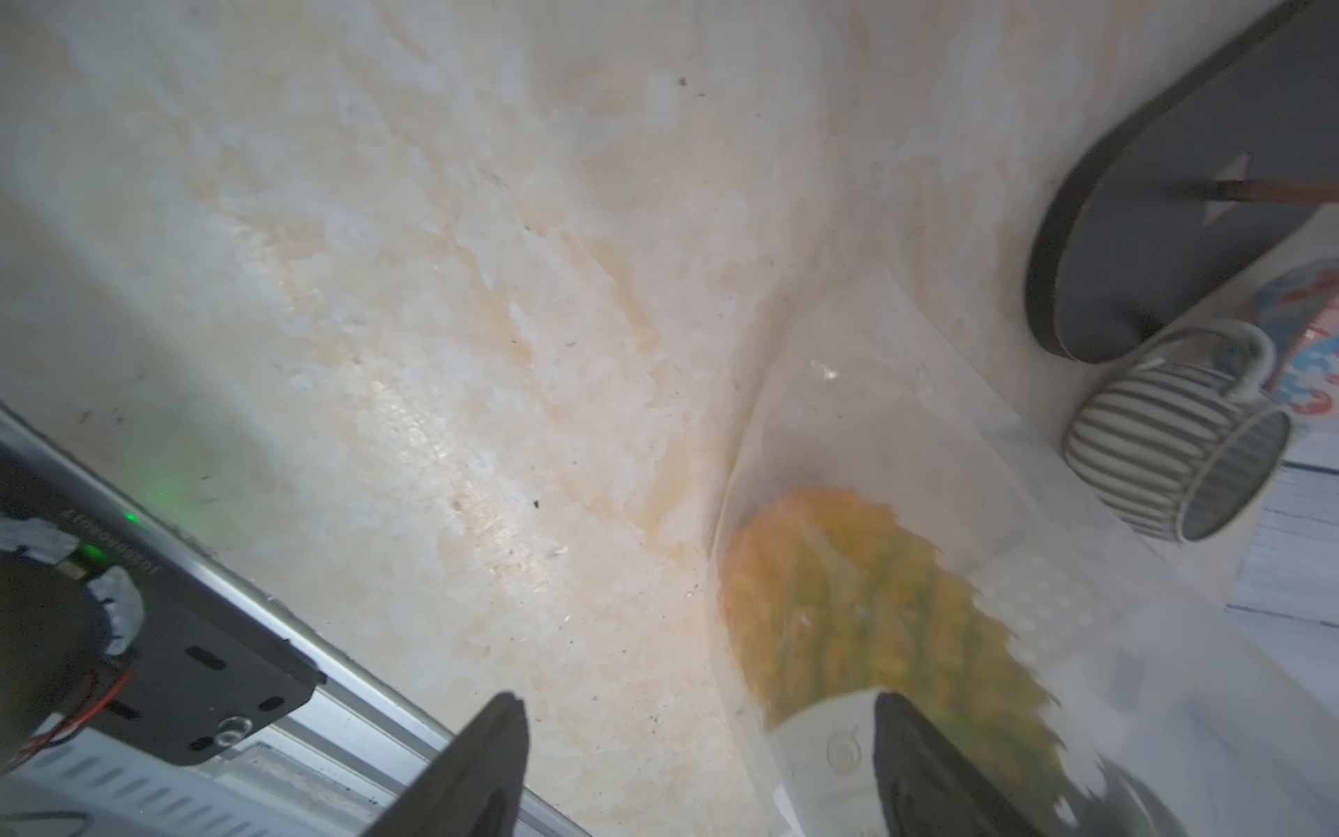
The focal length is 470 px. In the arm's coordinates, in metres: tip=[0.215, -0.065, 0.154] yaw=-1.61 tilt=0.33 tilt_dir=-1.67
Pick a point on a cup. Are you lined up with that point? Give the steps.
Cup: at (1178, 437)
Going straight down, the gripper lands at: (580, 408)
Error right in the image ≈ 0.325 m
Error up in the image ≈ -0.034 m
Image right, in the arm's axes = (cos(yaw), sin(yaw)) = (cos(-1.61), sin(-1.61)) = (-0.039, -0.999)
Image up, in the arm's axes = (-sin(yaw), cos(yaw)) = (0.999, -0.039)
Move = error right × image right + error up × image up = 0.325 × (-0.039, -0.999) + (-0.034) × (0.999, -0.039) = (-0.047, -0.323) m
Target = tip + move = (0.215, -0.065) + (-0.047, -0.323) = (0.168, -0.388) m
Length of the move = √((-0.047)² + (-0.323)²) = 0.326 m
Lined up (within 0.02 m)? 0.326 ≥ 0.02, so no
